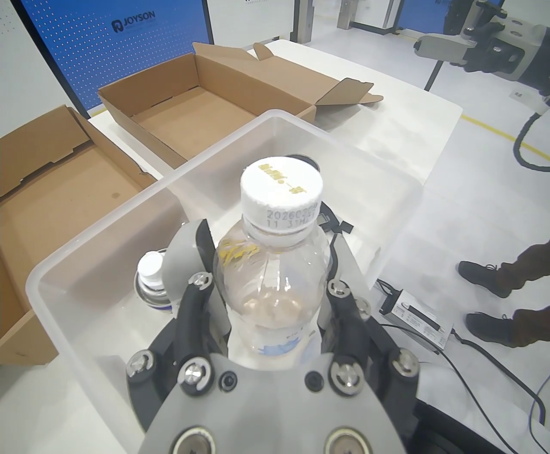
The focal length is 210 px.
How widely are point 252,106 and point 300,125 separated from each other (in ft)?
0.73

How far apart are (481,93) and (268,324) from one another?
365.5 cm

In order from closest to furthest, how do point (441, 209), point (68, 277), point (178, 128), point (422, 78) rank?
point (68, 277), point (178, 128), point (441, 209), point (422, 78)

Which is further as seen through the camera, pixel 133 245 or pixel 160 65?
pixel 160 65

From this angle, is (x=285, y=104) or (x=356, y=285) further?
(x=285, y=104)

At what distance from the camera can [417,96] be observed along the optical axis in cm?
48.5

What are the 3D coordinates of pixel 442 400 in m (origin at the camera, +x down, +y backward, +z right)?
(0.422, -0.478, 0.440)

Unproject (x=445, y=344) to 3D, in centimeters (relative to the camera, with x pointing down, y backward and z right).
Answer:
(43.4, -77.7, 69.9)

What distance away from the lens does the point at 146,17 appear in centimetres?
161.3

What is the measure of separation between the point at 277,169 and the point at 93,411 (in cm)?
26.9

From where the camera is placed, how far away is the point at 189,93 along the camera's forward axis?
448 millimetres

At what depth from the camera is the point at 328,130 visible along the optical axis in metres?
0.40

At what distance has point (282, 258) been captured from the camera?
3.71 inches

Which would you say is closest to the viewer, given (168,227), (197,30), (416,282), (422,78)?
(168,227)

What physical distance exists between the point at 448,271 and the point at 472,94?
8.284ft

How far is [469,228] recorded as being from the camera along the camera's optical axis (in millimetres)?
1190

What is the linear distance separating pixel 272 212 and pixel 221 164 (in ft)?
0.57

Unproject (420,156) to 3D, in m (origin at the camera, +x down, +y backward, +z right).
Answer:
(-0.148, -0.367, 0.275)

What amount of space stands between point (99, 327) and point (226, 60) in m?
0.54

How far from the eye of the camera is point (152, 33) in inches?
67.77

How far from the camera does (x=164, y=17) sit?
1702mm

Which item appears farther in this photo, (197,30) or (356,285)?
(197,30)

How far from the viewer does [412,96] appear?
0.48m
